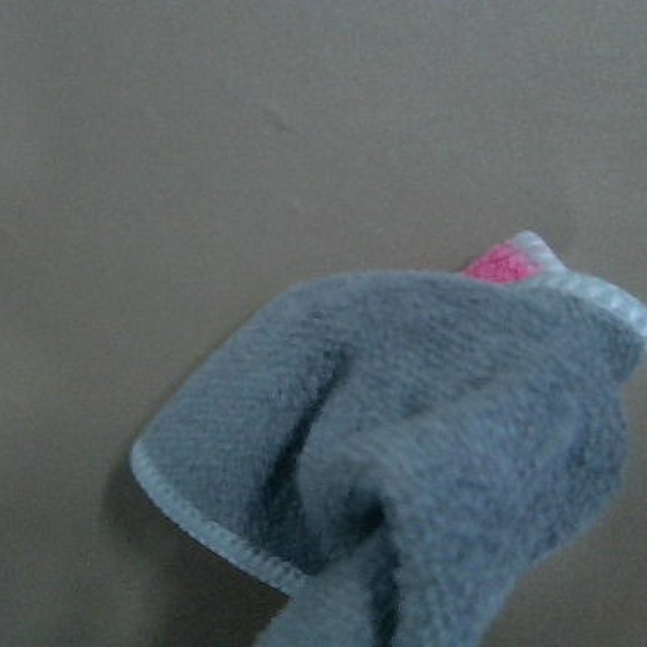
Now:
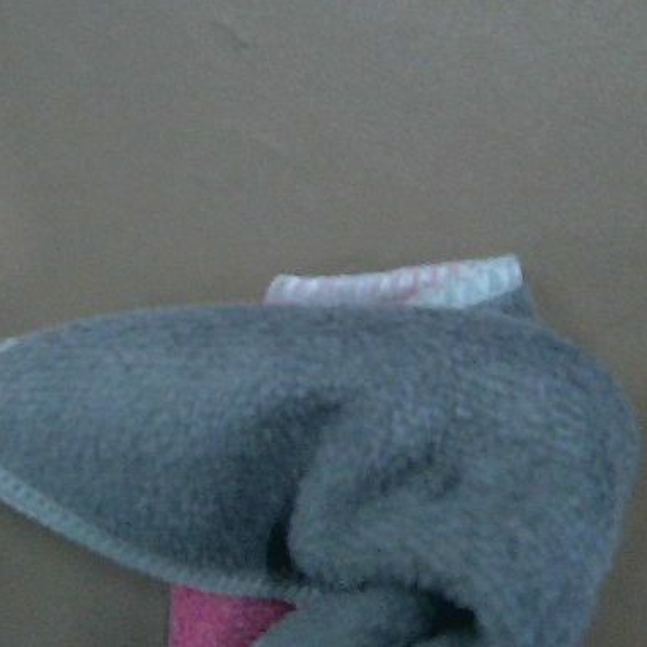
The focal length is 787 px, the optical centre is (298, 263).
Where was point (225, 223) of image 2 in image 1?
[252, 248]
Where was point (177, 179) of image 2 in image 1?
[221, 209]
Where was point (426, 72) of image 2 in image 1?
[417, 161]
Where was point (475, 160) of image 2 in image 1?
[443, 229]
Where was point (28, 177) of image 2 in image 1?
[104, 190]
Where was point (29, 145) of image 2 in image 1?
[110, 166]
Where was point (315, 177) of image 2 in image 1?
[325, 224]
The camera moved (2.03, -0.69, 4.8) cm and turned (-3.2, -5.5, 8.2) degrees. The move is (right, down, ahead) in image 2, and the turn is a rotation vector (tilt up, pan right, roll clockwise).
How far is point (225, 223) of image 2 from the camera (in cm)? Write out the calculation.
Match in image 1: (252, 248)
Lens distortion: small
Corrected for the turn = (252, 248) rotated by (3.2, 5.5, -8.2) degrees = (323, 205)
Shift in x = 323 - 225 = 98 px
Pixels from centre = 323 - 298 = 25 px
Depth = (focal length * move right - pixels from centre * move ahead) / shift = (787 * 2.03 - 25 * 4.8) / 98 = (1597.61 - 120) / 98 = 1477.61 / 98 = 15.1 cm
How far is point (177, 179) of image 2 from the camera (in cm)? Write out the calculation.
Match in image 1: (221, 209)
Lens distortion: small
Corrected for the turn = (221, 209) rotated by (3.2, 5.5, -8.2) degrees = (286, 171)
Shift in x = 286 - 177 = 109 px
Pixels from centre = 286 - 298 = -12 px
Depth = (focal length * move right - pixels from centre * move ahead) / shift = (787 * 2.03 - (-12) * 4.8) / 109 = (1597.61 - (-57.6)) / 109 = 1655.21 / 109 = 15.2 cm
